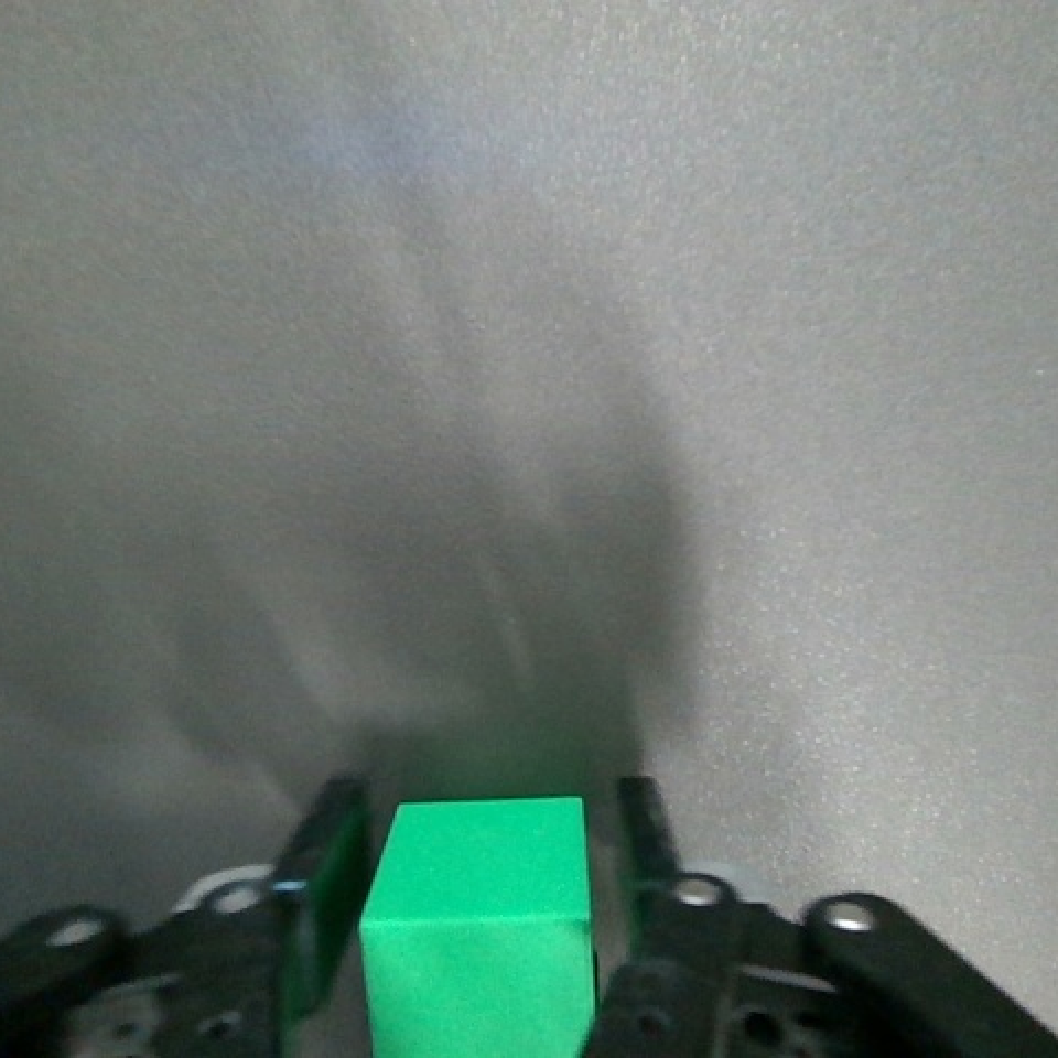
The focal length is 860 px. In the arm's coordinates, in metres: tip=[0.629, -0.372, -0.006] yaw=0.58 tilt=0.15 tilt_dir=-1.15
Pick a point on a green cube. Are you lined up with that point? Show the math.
Green cube: at (481, 915)
Going straight down, the gripper lands at: (491, 861)
Gap right in the image ≈ 0.003 m
Gap up in the image ≈ 0.019 m, ignoring height (the point only appears below the landing spot because of the viewpoint)
Image right, in the arm's axes = (cos(yaw), sin(yaw)) = (cos(0.58), sin(0.58)) = (0.836, 0.548)
Image up, in the arm's axes = (-sin(yaw), cos(yaw)) = (-0.548, 0.836)
Move = gap right × image right + gap up × image up = 0.003 × (0.836, 0.548) + 0.019 × (-0.548, 0.836) = (-0.008, 0.018) m
Target = tip + move = (0.629, -0.372) + (-0.008, 0.018) = (0.621, -0.354) m
Distance to move = √((-0.008)² + 0.018²) = 0.01970 m
Lined up (within 0.02 m)? 0.01970 < 0.02, so yes
